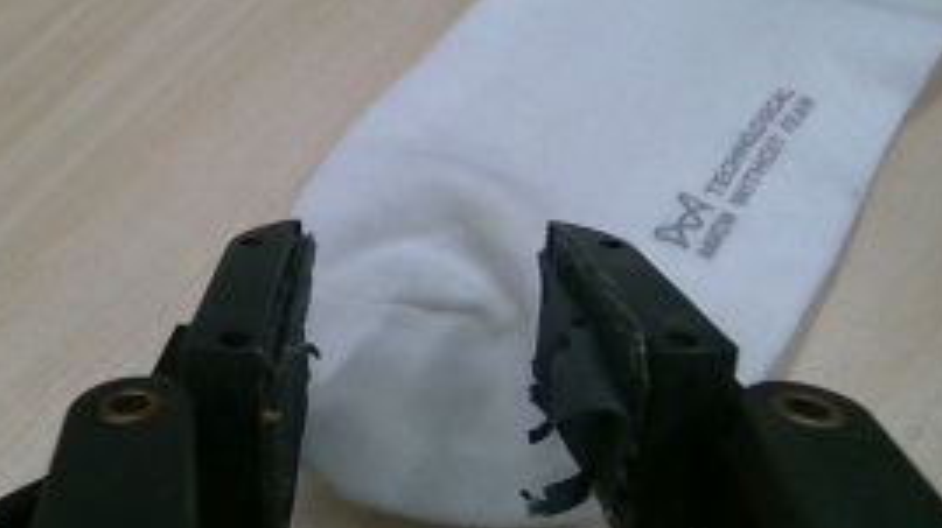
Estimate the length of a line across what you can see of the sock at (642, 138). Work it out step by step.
True span ≈ 8.1 cm
Edge pixels: (473, 8), (820, 275)
Span in pixels = √((820 - 473)² + (275 - 8)²) = 438 px
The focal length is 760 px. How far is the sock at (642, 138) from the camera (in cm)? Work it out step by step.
Distance from the camera = focal length × true span / span in pixels = 760 × 8.1 / 438 = 14.1 cm
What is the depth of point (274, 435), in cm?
7.2
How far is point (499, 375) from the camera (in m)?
0.102
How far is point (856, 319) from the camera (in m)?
0.122
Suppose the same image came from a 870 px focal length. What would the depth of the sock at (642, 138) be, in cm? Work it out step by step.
Distance from the camera = focal length × true span / span in pixels = 870 × 8.1 / 438 = 16.1 cm
